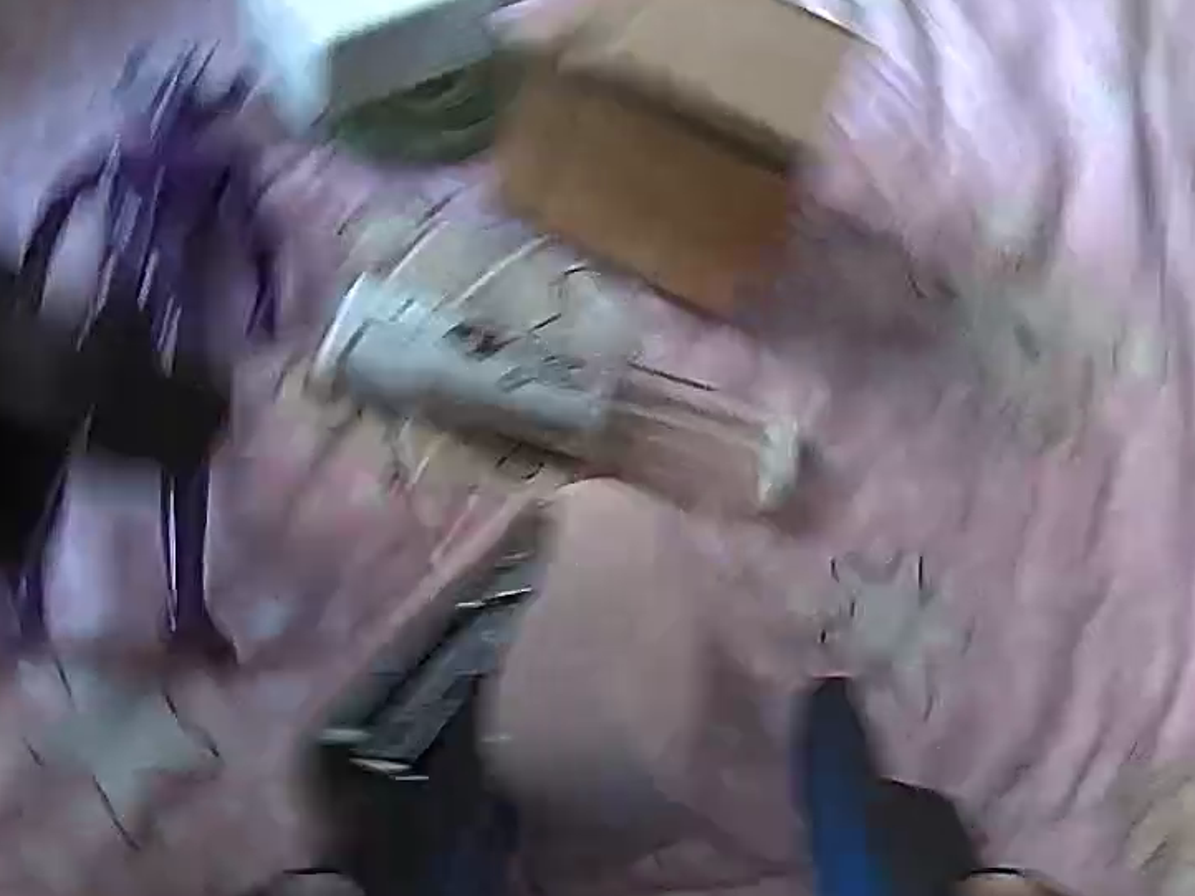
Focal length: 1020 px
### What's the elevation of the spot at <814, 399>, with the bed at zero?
About 0.0 centimeters

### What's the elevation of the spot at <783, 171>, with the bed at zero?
About 3.8 centimeters

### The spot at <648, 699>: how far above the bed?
About 3.7 centimeters

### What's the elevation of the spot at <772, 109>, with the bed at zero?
About 4.3 centimeters

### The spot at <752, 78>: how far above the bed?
About 4.3 centimeters

